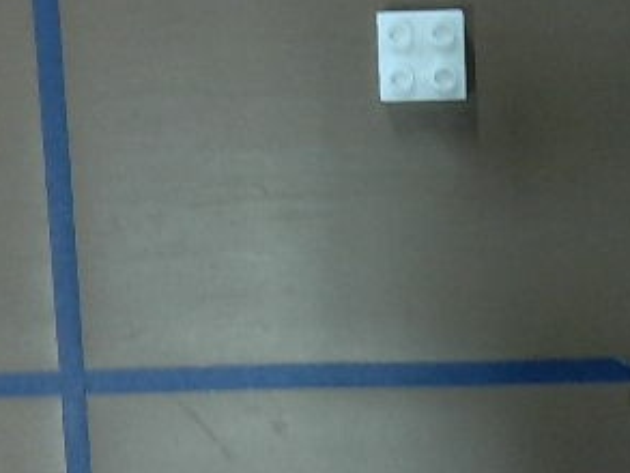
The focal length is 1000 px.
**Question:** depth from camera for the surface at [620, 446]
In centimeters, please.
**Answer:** roughly 39.6 cm

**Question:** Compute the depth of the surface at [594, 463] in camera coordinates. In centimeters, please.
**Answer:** roughly 39.8 cm

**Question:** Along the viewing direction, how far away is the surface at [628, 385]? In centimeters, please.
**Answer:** roughly 39.2 cm

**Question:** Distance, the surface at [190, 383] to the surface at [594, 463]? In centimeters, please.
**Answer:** roughly 16.7 cm

